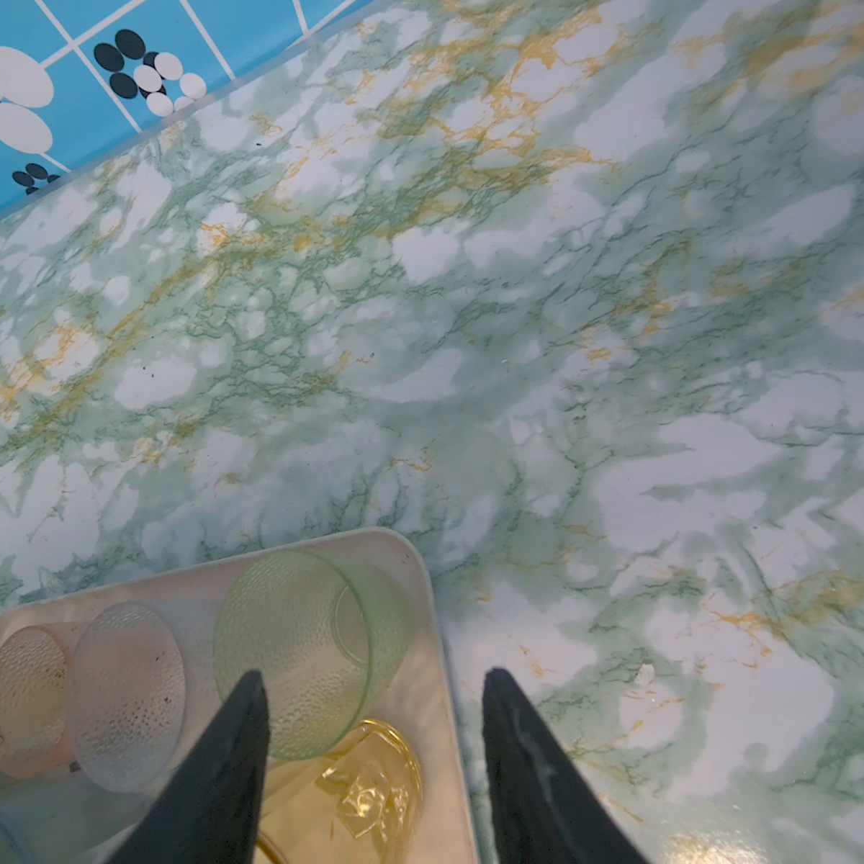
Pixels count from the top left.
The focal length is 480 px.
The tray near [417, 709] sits 11in from the camera.
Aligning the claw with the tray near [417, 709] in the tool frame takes 1in right and 7in down.
